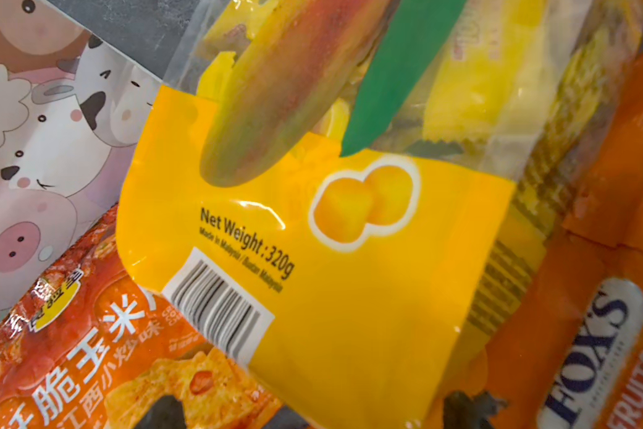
Relative to the orange packet at (92, 348), is a leftward gripper move in the camera view a move away from or toward it?
Toward

If the yellow mango packet at (351, 271) and the orange packet at (92, 348) were slid sideways until both sat on one line of sight from the camera, which would block the view of the other, the yellow mango packet at (351, 271) or the orange packet at (92, 348)?
The yellow mango packet

If a torch held at the camera lights two identical objects, which ends up lit more weakly, the orange packet at (92, 348) or the yellow mango packet at (351, 271)?
The orange packet

If the camera image is displayed rotated a half-turn, which side, left or right, would the orange packet at (92, 348) be on relative to the yellow mango packet at (351, 271)?
Right

